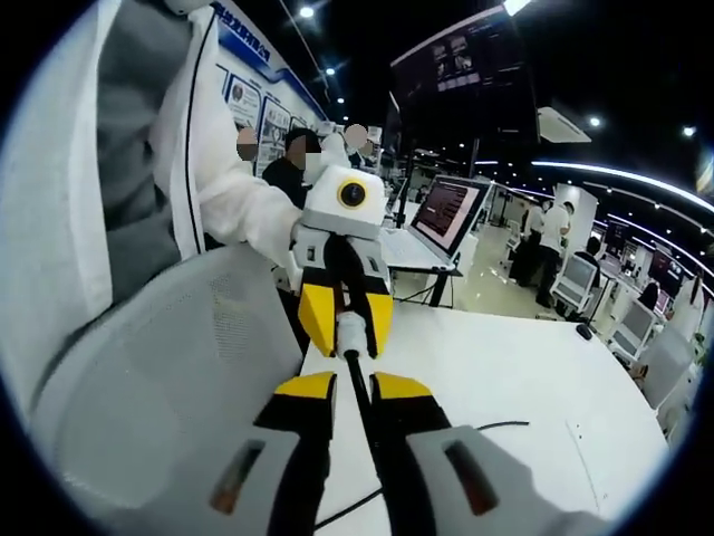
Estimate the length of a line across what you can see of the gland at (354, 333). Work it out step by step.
True span ≈ 1.7 cm
Endpoints: (337, 335), (365, 332)
Span in pixels = √((365 − 337)² + (335 − 332)²) = 28 px
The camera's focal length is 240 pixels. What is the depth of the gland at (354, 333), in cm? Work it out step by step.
Depth = focal length × true span / span in pixels = 240 × 1.7 / 28 = 14.6 cm
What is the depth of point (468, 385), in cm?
39.8
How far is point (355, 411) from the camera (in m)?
0.326
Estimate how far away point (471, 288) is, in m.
2.828
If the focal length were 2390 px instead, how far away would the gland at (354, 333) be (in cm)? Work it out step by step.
Depth = focal length × true span / span in pixels = 2390 × 1.7 / 28 = 145.1 cm
